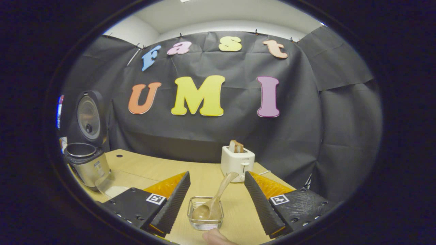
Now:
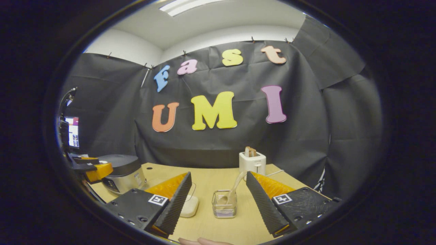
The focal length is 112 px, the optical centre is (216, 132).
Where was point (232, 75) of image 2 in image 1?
[227, 60]
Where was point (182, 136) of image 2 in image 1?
[159, 120]
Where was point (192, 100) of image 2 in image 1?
[176, 80]
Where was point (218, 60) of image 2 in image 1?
[214, 45]
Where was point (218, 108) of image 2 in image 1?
[205, 92]
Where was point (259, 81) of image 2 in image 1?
[255, 71]
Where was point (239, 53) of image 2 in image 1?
[239, 41]
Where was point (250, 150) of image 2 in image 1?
[237, 145]
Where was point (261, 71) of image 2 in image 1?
[258, 62]
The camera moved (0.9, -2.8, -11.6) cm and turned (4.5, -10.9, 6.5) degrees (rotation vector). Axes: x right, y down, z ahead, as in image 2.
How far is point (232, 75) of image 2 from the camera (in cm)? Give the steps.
Match in image 1: (227, 60)
Lens distortion: too large to triangulate
Depth by eye ≈ 81.0 cm
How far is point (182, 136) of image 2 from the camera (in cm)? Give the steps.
Match in image 1: (159, 120)
Lens distortion: too large to triangulate
Depth by eye ≈ 91.0 cm
